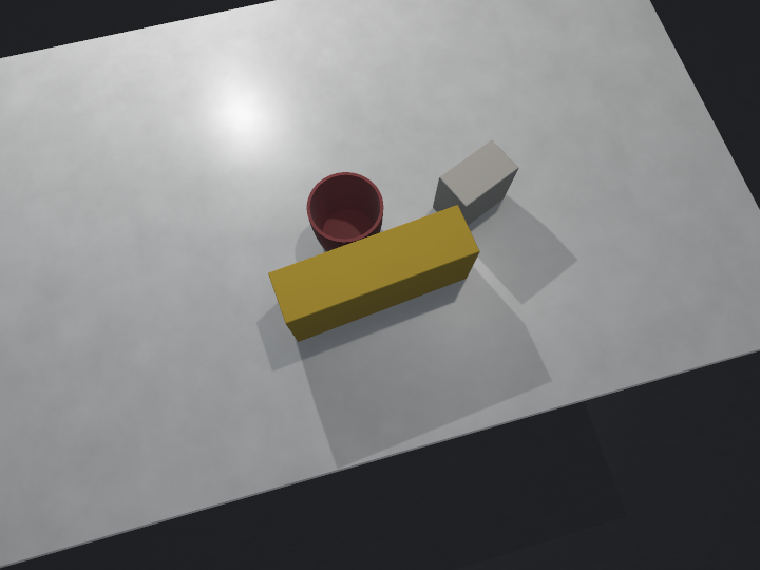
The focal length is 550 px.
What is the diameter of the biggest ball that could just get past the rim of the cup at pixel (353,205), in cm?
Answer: Approx. 8.0 centimetres
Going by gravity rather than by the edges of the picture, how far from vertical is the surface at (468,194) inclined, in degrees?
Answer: Approx. 90°
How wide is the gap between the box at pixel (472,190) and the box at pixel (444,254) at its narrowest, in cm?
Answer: Approx. 1.2 centimetres
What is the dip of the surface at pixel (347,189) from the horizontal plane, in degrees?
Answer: Approx. 86°
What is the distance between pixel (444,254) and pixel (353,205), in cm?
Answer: Approx. 16.5 centimetres
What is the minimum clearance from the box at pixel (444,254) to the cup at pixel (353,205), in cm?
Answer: Approx. 0.6 centimetres
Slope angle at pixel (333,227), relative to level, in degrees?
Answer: Approx. 0°
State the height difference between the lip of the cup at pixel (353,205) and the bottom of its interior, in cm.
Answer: Approx. 7.9 centimetres
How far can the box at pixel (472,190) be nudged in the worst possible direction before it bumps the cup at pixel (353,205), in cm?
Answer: Approx. 7.1 centimetres
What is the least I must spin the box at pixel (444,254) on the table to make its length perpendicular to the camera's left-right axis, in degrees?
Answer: Approx. 68°
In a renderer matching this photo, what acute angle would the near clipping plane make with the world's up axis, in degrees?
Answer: Approx. 73°
